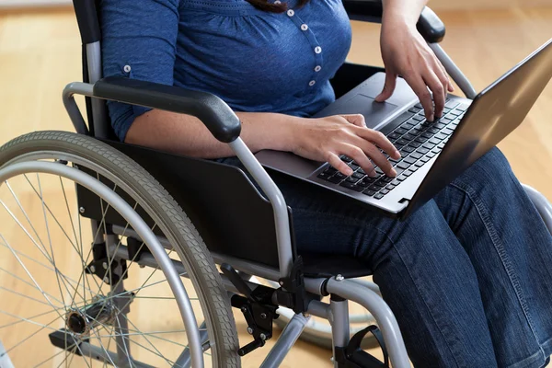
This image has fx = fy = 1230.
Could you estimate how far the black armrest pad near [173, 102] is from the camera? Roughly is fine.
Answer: 6 feet
